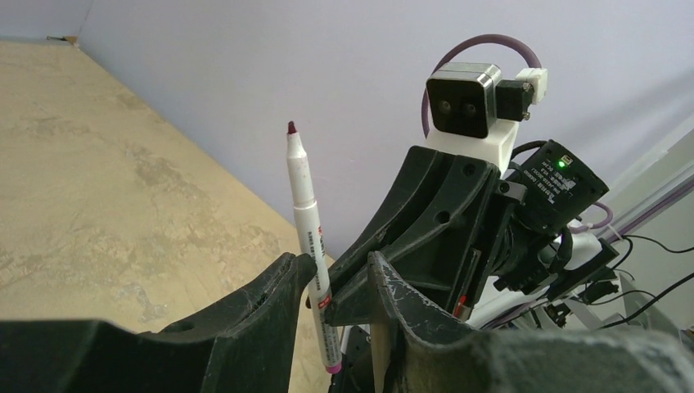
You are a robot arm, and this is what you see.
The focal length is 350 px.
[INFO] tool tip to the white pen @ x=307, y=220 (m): 0.030
